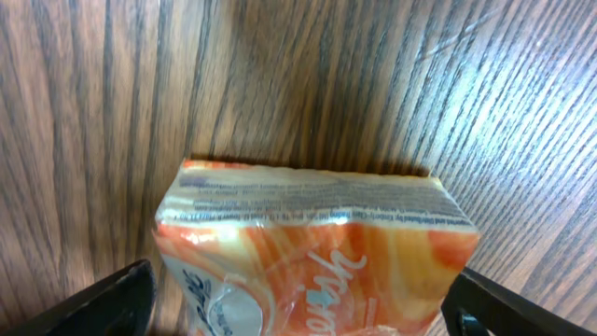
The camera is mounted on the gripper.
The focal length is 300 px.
How far do the fingertips need to slide left or right to match up with the orange packet? No need to be exact. 5 millimeters right
Which way, up or down in the wrist camera picture, should the jaws move so they point straight at the orange packet? Up
